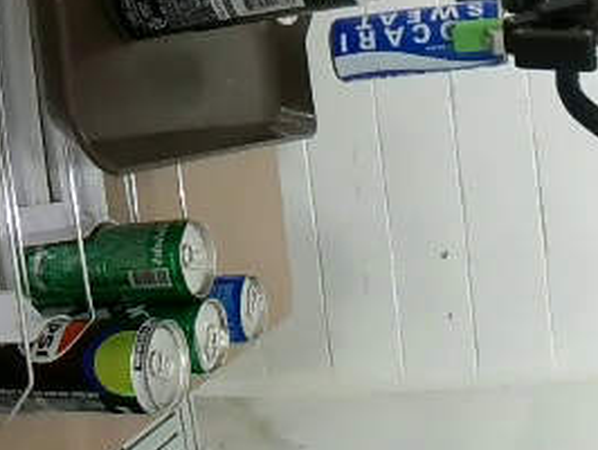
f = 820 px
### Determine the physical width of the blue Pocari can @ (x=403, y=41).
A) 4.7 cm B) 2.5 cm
A

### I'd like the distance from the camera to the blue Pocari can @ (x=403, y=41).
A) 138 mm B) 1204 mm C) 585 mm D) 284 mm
C

